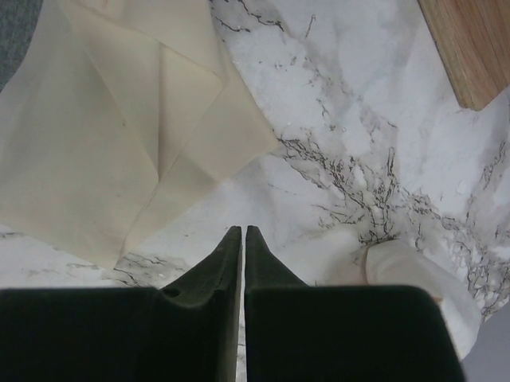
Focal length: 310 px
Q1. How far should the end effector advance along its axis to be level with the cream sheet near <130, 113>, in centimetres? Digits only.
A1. 4.2

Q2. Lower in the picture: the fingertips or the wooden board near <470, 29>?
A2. the fingertips

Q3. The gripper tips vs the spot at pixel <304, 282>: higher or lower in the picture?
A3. higher

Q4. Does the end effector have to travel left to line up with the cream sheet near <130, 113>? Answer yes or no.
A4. yes

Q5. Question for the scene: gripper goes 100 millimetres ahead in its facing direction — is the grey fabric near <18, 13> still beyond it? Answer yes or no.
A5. no

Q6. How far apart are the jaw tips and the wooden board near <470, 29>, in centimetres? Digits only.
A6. 16.3

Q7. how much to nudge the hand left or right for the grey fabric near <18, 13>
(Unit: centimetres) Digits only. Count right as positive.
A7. -8.5

